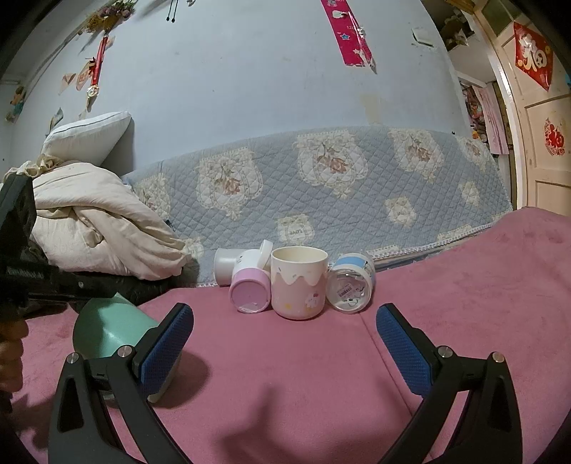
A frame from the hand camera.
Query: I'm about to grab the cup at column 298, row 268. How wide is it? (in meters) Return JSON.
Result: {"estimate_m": 0.076}
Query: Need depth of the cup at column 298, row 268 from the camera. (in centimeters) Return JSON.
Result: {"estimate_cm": 28.3}
